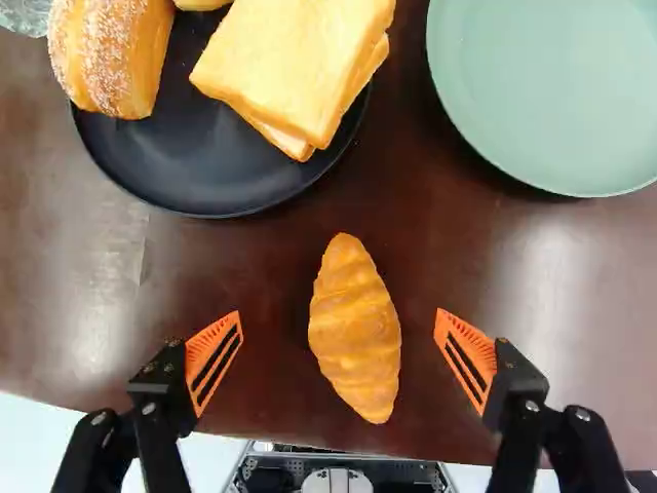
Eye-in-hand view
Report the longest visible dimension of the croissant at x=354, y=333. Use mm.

My estimate is 119 mm.

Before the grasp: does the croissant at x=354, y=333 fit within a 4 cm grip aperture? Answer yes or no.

no

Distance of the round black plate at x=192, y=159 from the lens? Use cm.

Close to 20.7 cm.

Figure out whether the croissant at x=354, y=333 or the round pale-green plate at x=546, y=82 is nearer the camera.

Looks like the croissant.

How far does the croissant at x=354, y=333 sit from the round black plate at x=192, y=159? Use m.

About 0.195 m, straight-line.

